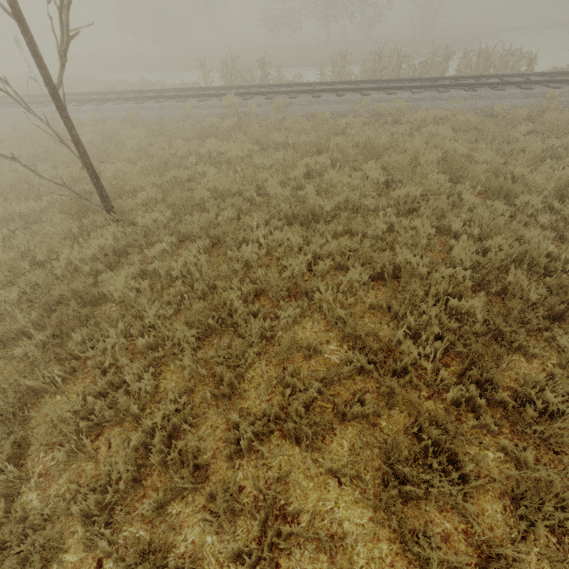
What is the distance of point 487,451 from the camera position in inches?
115

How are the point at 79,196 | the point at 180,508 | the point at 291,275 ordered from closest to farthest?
the point at 180,508
the point at 291,275
the point at 79,196

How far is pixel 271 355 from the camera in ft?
11.7

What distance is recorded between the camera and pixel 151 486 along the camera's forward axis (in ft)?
9.36

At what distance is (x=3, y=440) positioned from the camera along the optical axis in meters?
2.94

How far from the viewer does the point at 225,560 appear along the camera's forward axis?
8.00 ft

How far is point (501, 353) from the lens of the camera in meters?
3.20

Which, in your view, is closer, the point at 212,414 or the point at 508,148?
the point at 212,414

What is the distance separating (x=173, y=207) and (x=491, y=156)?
7.80 metres

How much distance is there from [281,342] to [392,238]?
9.10 feet

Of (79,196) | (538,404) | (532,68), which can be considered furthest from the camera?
(532,68)

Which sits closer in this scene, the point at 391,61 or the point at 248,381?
the point at 248,381

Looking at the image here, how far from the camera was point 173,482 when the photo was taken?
287 centimetres

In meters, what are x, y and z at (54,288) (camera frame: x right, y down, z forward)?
(-3.58, 0.06, 4.43)

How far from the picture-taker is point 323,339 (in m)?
3.95

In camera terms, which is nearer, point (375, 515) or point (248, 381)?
point (375, 515)

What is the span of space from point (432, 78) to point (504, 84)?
278cm

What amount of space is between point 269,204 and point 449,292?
442cm

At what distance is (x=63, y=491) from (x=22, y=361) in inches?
82.1

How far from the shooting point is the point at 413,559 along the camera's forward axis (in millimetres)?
2379

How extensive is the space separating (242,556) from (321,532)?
2.32 ft

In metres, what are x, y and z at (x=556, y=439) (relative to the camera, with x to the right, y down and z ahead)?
(2.68, 1.53, 2.80)

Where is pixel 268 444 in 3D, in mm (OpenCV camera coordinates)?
(-168, 1726, 3076)
